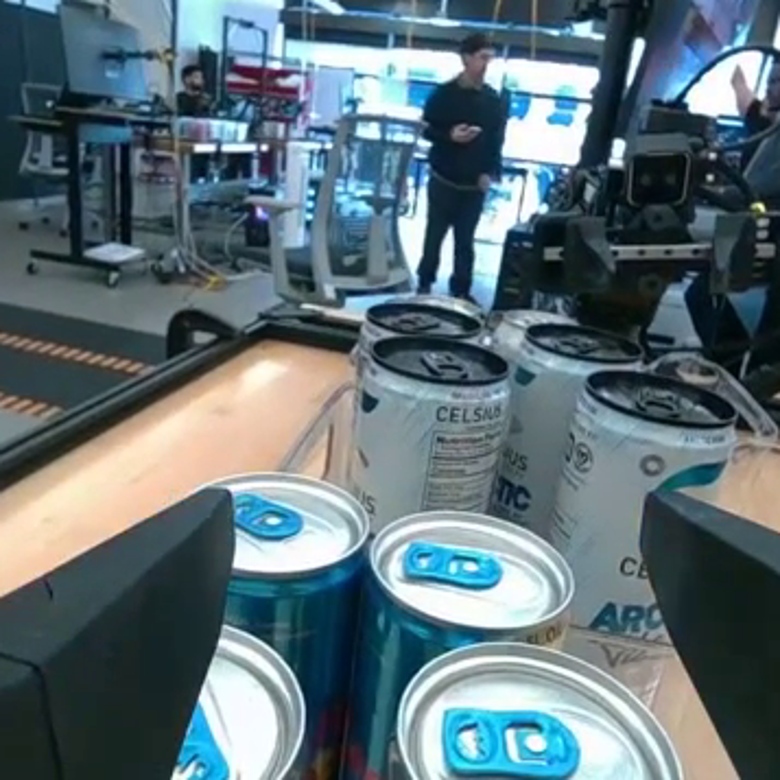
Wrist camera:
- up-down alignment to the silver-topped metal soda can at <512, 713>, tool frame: Down: 5 cm
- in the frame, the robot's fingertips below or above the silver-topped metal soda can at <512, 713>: Above
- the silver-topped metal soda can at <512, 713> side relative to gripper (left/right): Right
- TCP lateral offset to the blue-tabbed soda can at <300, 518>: Left: 4 cm
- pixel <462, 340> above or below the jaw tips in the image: Above
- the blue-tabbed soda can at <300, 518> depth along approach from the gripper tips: 8 cm
